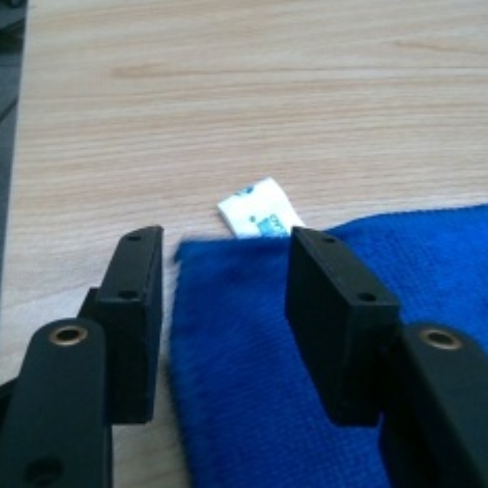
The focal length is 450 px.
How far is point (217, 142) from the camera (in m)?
0.160
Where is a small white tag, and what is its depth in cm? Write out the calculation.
Pixel: (258, 210)
Opposite edges: (233, 230), (287, 199)
Size in the image = sqrt((287 - 233)^2 + (230 - 199)^2) = 62 px
Real size: about 2.1 cm
Depth = focal length * real size / size in the image = 450 * 2.1 / 62 = 15.2 cm
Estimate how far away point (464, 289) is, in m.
0.122
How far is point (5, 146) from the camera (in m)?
1.007
